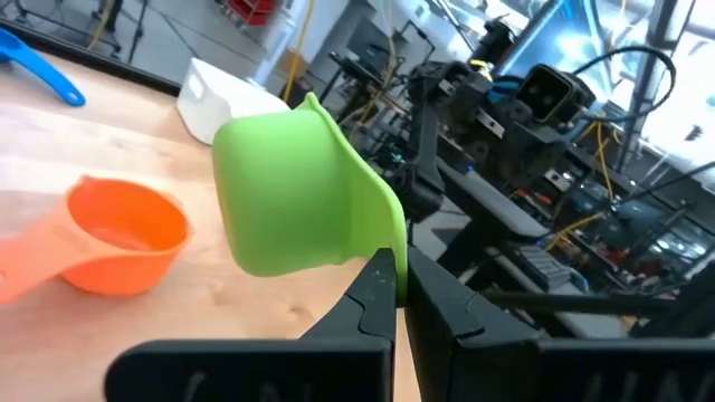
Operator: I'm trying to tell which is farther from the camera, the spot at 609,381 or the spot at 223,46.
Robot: Farther: the spot at 223,46
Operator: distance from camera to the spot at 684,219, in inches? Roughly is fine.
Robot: I'd estimate 134 in.
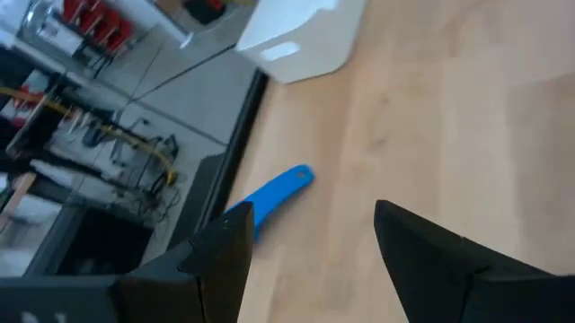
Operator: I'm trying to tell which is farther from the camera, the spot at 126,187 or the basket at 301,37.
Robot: Farther: the spot at 126,187
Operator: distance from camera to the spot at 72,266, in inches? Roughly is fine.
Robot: I'd estimate 75 in.
